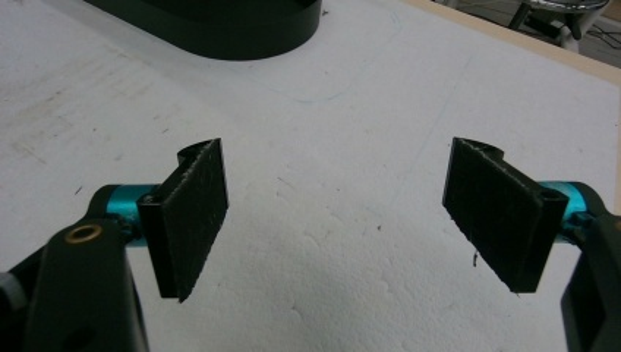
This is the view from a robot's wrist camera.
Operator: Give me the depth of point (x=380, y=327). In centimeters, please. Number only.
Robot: 14.7
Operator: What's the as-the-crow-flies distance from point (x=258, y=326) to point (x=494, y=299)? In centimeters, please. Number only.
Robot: 11.7
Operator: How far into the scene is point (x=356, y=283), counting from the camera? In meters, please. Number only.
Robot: 0.158
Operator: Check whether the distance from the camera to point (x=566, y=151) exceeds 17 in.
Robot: No
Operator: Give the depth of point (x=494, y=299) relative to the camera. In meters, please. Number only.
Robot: 0.158
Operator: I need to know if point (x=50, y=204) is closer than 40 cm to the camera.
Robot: Yes
